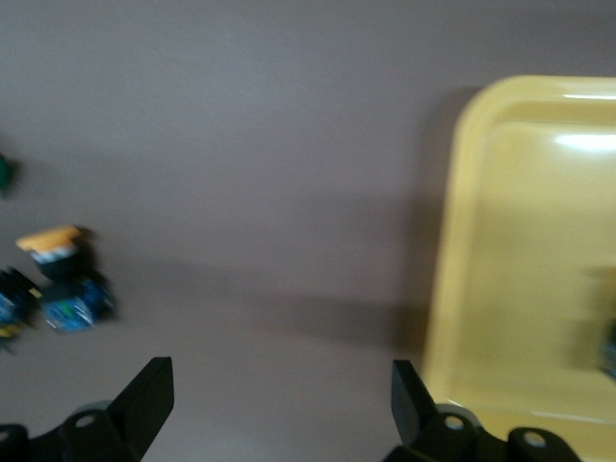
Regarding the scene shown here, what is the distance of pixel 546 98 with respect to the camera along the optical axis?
21.8 centimetres

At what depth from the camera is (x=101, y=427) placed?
103 millimetres

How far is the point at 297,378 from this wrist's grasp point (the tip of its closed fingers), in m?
0.154

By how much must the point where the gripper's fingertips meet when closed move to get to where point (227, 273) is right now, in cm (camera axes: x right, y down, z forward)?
(-5.4, -2.7, 12.9)

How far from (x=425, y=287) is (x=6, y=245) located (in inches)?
13.61

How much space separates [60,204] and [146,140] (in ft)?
0.308

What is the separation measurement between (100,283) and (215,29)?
0.219 metres

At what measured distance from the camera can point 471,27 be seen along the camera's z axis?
23.7 centimetres

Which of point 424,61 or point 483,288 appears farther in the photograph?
point 483,288

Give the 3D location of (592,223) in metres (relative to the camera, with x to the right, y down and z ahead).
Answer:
(0.193, -0.006, 0.253)

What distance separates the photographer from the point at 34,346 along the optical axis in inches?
13.00

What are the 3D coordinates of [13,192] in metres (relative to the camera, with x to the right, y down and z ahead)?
(-0.241, -0.032, 0.300)

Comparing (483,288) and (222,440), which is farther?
(222,440)

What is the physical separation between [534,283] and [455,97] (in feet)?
0.470

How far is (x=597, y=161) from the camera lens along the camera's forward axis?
244 millimetres

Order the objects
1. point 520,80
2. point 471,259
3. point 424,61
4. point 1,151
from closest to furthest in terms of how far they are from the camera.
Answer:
point 520,80, point 424,61, point 471,259, point 1,151

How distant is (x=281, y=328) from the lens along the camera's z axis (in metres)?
0.298

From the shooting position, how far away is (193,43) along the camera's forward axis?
26.0cm

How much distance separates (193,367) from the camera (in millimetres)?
315

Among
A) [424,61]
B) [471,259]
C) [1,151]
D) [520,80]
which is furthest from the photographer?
[1,151]

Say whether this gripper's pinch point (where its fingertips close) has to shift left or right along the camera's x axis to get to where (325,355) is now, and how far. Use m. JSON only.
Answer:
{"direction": "right", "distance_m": 0.023}

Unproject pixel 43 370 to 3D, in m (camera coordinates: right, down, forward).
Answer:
(-0.242, 0.125, 0.335)

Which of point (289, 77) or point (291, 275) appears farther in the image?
point (291, 275)

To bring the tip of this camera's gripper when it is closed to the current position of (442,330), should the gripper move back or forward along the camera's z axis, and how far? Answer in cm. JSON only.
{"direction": "forward", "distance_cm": 9.1}

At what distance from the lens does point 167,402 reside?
0.475 ft

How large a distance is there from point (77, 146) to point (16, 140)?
52 mm

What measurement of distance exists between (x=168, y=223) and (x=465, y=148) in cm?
21.9
